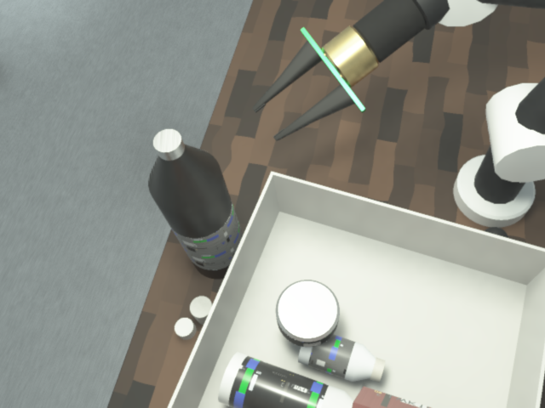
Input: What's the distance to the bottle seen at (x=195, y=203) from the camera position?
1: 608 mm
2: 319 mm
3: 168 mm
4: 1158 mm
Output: 1
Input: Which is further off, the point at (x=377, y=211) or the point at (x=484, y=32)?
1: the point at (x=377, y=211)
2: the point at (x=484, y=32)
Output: 2
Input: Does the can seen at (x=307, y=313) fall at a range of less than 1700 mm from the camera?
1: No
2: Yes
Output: 2
